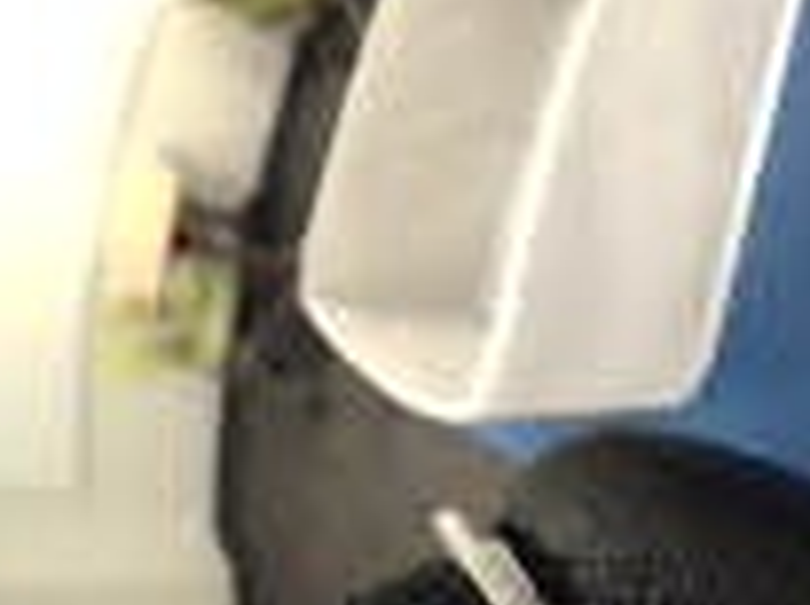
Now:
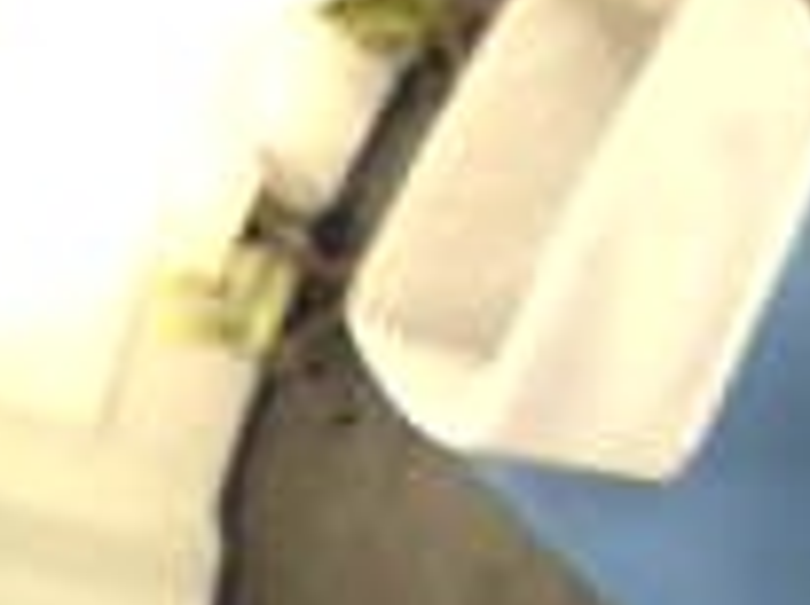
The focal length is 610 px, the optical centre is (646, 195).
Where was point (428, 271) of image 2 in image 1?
[379, 234]
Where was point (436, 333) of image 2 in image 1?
[403, 300]
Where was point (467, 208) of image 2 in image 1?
[411, 164]
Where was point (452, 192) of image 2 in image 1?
[391, 150]
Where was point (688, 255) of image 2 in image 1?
[671, 169]
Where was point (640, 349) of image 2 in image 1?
[640, 281]
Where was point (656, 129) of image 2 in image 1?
[618, 36]
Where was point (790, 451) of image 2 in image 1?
out of view
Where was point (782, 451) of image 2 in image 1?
[807, 358]
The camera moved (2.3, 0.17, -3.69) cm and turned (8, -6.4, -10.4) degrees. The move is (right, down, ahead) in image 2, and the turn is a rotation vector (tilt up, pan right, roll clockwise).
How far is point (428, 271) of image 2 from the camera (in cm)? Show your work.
In image 1: (379, 234)
Lens distortion: too large to triangulate
Estimated depth ≈ 44.7 cm
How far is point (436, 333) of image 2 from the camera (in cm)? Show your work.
In image 1: (403, 300)
Lens distortion: too large to triangulate
Estimated depth ≈ 45.0 cm
